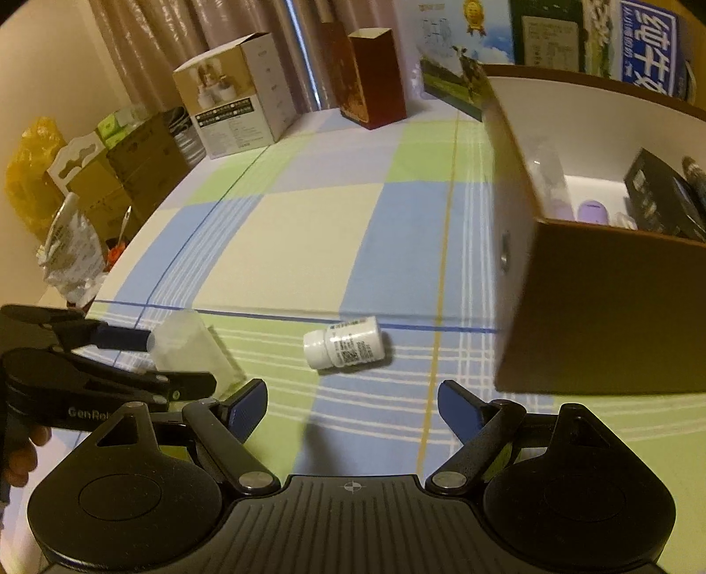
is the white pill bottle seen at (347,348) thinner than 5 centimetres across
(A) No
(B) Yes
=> B
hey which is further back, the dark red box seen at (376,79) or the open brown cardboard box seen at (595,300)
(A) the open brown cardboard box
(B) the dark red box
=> B
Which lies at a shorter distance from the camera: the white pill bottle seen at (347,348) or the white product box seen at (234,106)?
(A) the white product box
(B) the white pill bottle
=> B
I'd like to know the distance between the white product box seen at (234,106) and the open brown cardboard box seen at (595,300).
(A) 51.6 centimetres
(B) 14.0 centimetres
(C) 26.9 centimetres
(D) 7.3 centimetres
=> A
